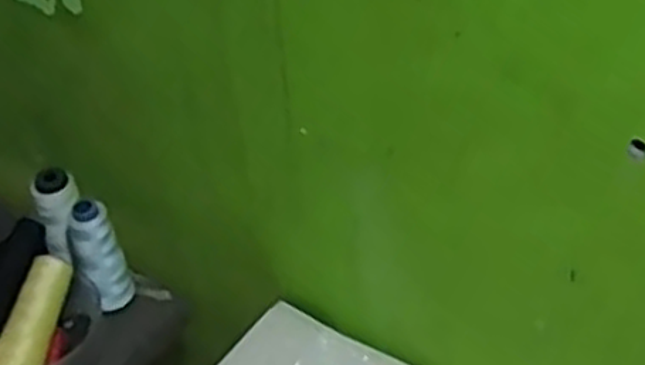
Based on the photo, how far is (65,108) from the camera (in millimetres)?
973

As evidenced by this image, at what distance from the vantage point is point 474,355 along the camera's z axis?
77.1cm

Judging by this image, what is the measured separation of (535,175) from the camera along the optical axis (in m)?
0.62

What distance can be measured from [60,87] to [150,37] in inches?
7.55

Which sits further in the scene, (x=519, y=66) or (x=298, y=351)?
(x=298, y=351)

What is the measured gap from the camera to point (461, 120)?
62.8cm

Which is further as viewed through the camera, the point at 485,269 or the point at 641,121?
the point at 485,269

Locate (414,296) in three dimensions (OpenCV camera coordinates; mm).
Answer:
(75, 92, 779)

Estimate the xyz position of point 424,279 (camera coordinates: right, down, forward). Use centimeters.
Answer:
(8.1, 7.6, 75.9)

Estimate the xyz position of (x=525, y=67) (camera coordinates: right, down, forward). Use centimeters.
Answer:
(12.2, -6.9, 57.8)

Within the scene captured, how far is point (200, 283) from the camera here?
0.95 meters

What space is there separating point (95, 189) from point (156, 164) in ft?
0.33

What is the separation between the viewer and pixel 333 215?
777 millimetres

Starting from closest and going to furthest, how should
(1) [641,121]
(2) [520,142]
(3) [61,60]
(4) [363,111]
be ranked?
(1) [641,121], (2) [520,142], (4) [363,111], (3) [61,60]

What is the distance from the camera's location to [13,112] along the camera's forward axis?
1.03 meters

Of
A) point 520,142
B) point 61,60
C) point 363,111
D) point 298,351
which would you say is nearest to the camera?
point 520,142

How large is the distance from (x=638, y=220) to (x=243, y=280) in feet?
1.39

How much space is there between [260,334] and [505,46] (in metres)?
0.40

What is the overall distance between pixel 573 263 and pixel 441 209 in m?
0.10

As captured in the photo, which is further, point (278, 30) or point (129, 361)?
point (129, 361)

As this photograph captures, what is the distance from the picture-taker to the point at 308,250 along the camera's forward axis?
821mm

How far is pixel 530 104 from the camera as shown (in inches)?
23.19

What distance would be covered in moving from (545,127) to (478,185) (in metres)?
0.08
